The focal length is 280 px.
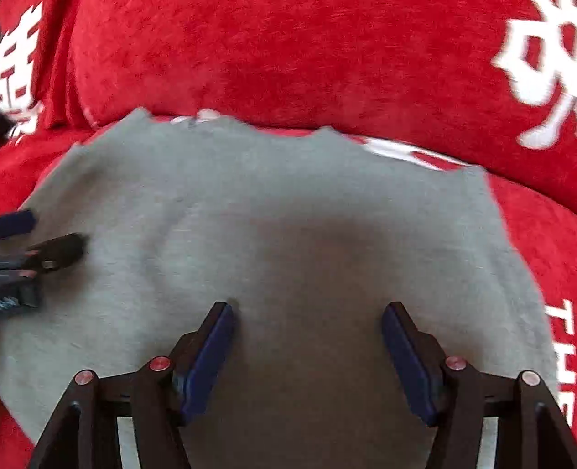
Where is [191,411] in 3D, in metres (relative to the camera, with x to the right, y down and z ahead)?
(-0.028, 0.050, 0.065)

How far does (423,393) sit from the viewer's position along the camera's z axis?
0.210 ft

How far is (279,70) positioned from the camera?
0.644ft

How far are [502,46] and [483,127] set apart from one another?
0.072 meters

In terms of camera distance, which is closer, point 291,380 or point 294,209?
point 291,380

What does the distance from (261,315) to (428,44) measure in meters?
0.201

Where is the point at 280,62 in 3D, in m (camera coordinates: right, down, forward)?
(-0.008, -0.135, 0.190)

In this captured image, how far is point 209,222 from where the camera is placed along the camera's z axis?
165mm

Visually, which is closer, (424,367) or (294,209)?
(424,367)

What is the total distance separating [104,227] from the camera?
16.6 centimetres

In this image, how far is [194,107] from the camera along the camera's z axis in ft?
0.850

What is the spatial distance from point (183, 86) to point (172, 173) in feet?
0.349

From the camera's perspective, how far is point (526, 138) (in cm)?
15.8

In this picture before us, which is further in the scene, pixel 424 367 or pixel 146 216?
pixel 146 216

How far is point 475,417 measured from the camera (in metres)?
0.047

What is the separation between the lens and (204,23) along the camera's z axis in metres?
0.175

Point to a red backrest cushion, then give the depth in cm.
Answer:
(315, 31), 16.3 cm

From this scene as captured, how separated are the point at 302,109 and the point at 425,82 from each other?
10.5cm
